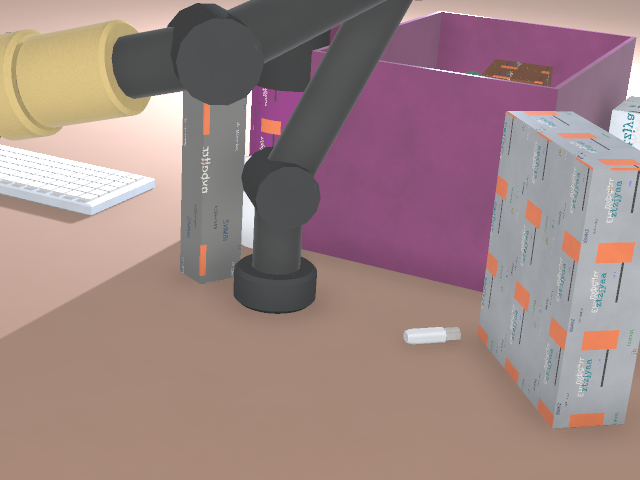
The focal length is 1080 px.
Query: please estimate depth for the box near (565,267)
Spell it out.
Result: eighty-three centimetres
Query: does the plug near (431,335) sit further than 200 centimetres away from the lens
Result: nope
Query: In this image, which is closer: point (419,305) or point (80,359)?
Result: point (80,359)
Query: Between the box near (565,267) and point (551,162), what's the distance? Spell it out.
Result: eight centimetres
Query: What is the distance between the camera and point (551,162)? Spell it out.
Result: eighty-five centimetres
Query: For this image, determine the depth of point (500,306). Spell it out.
Result: ninety-five centimetres
Query: Compared with point (266,366), is point (323,197) closer to the camera?
Result: nope
Query: how far away is point (304,206) from the camera in this shot
Spell it out.
Result: one hundred centimetres
